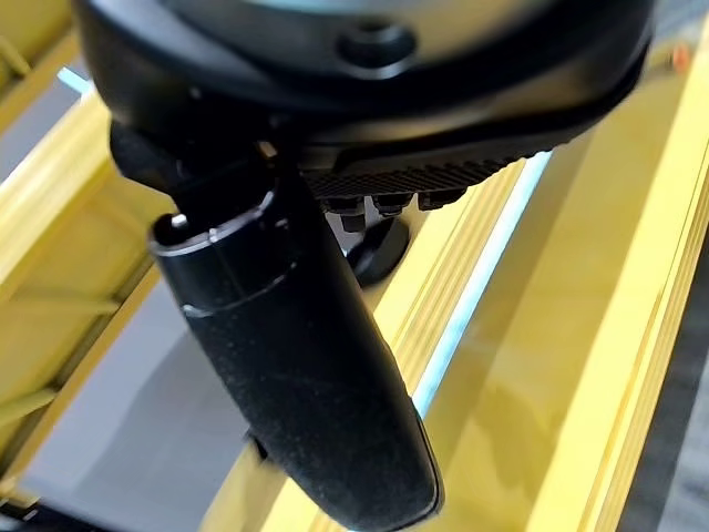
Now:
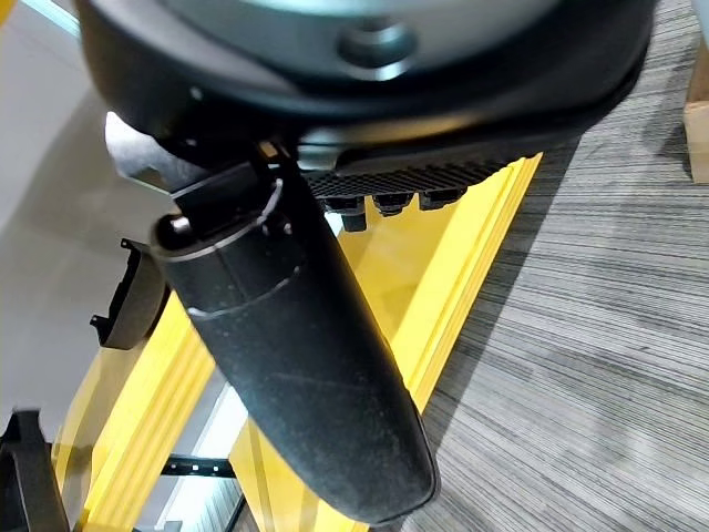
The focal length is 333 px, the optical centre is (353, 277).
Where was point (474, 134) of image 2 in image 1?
on the gripper
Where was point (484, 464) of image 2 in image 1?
out of view
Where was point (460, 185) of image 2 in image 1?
on the gripper
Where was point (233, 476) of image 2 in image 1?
out of view
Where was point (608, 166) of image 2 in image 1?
out of view
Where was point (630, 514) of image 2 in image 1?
out of view
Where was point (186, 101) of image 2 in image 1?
on the gripper
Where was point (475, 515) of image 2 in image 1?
out of view
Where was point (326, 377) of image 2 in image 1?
on the gripper
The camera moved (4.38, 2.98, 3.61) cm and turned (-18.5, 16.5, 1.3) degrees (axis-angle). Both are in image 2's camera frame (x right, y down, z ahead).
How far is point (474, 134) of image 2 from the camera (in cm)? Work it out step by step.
Match in image 1: it moves with the camera, so can't triangulate
Estimated depth: about 5.6 cm
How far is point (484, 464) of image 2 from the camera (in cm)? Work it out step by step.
Match in image 1: out of view, so can't triangulate
Estimated depth: about 63.1 cm
